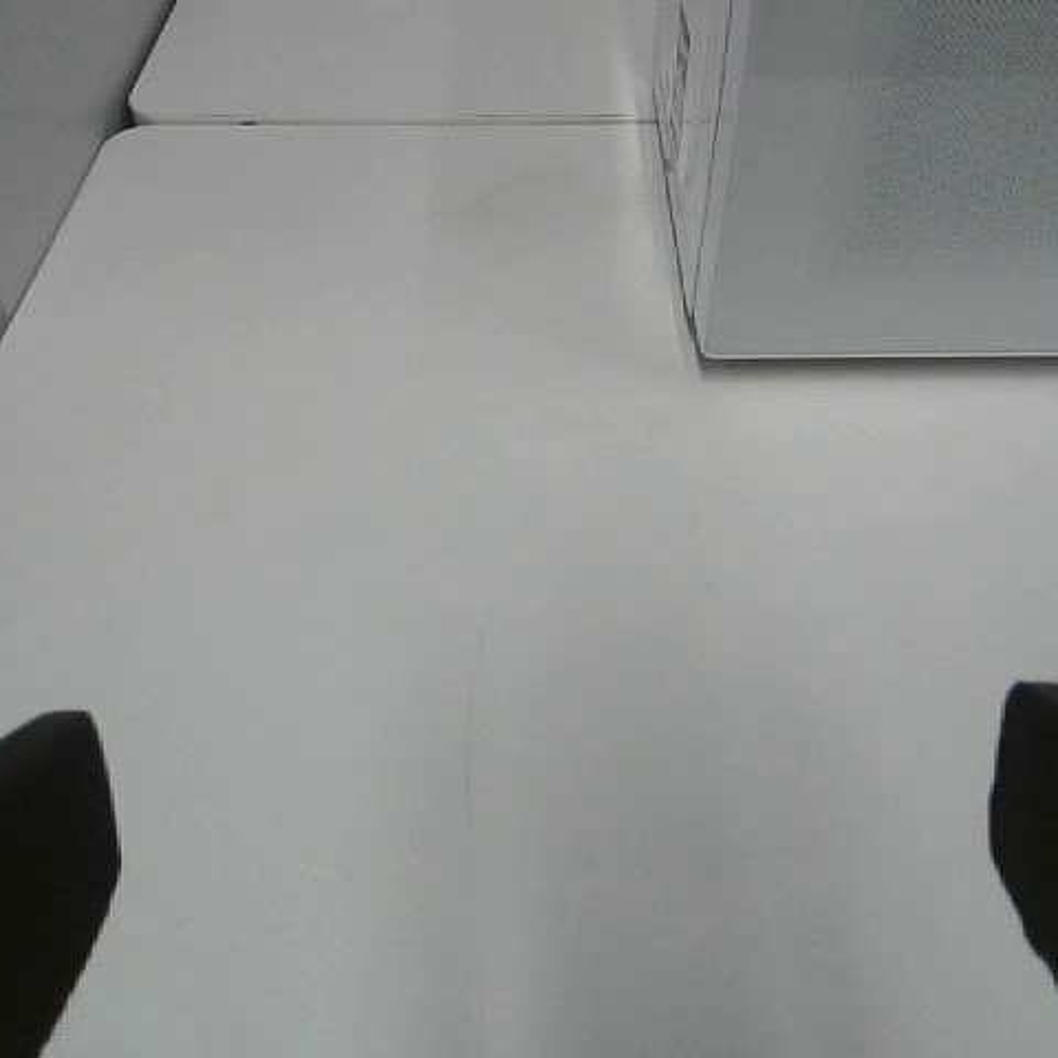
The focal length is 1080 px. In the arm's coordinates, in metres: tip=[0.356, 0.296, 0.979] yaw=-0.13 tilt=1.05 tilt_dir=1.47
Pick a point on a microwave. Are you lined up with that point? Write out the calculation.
Microwave: pixel (907, 177)
Spot straight below the gripper: below the picture
Error right in the picture: about 0.150 m
Error up in the picture: about 0.337 m
Picture right, in the arm's axes = (cos(yaw), sin(yaw)) = (cos(-0.13), sin(-0.13)) = (0.992, -0.130)
Picture up, in the arm's axes = (-sin(yaw), cos(yaw)) = (0.130, 0.992)
Move = error right * picture right + error up * picture up = 0.150 * (0.992, -0.130) + 0.337 * (0.130, 0.992) = (0.193, 0.315) m
Target = tip + move = (0.356, 0.296) + (0.193, 0.315) = (0.549, 0.611) m
Distance to move = sqrt(0.193^2 + 0.315^2) = 0.369 m
Lined up (within 0.02 m)? 0.369 >= 0.02, so no
